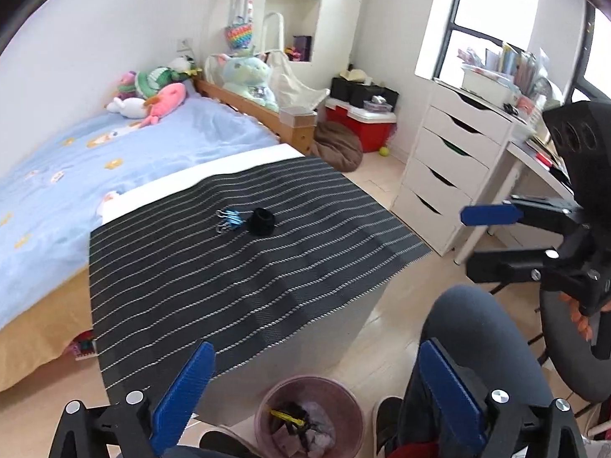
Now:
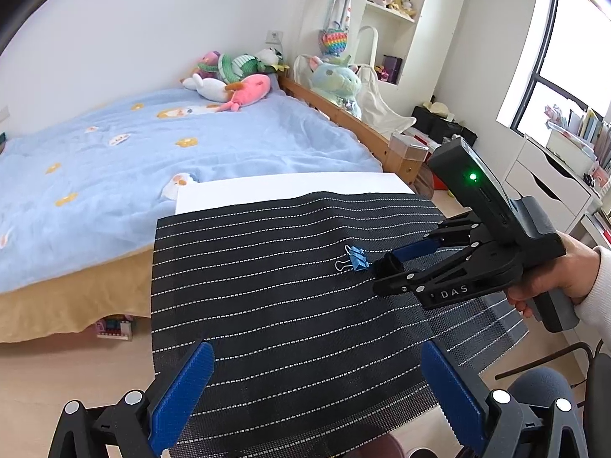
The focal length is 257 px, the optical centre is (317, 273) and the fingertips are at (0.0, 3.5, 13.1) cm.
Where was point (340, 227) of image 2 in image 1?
[223, 199]
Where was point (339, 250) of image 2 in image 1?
[219, 216]
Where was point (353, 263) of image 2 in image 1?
[228, 224]
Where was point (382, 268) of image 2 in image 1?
[254, 223]
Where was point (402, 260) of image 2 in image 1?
[275, 212]
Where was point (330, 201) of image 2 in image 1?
[217, 181]
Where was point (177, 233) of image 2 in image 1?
[103, 239]
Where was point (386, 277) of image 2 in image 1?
[260, 231]
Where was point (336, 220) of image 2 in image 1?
[220, 195]
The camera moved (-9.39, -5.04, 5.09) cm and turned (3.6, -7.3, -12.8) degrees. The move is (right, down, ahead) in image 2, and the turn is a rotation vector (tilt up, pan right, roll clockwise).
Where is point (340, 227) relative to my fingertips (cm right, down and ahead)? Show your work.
Same point in image 1: (223, 199)
Lens distortion: too large to triangulate
Estimated depth ≈ 30.7 cm
Right of the camera = (x - centre x) × depth / focal length = (340 - 317) × 30.7 / 257 = 2.7 cm
Down from the camera = (y - centre y) × depth / focal length = (227 - 273) × 30.7 / 257 = -5.5 cm
From the fingertips = (right, down, depth) - fingertips = (2.7, -5.5, 30.7) - (0.0, 3.5, 13.1) = (2.7, -9.0, 17.6) cm
Between the fingers? no
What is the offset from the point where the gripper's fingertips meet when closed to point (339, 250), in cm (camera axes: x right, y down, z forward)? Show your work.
Same point in image 1: (219, 216)
Lens distortion: too large to triangulate
Estimated depth ≈ 28.7 cm
Right of the camera = (x - centre x) × depth / focal length = (339 - 317) × 28.7 / 257 = 2.5 cm
Down from the camera = (y - centre y) × depth / focal length = (250 - 273) × 28.7 / 257 = -2.6 cm
From the fingertips = (right, down, depth) - fingertips = (2.5, -2.6, 28.7) - (0.0, 3.5, 13.1) = (2.5, -6.1, 15.6) cm
Between the fingers? no
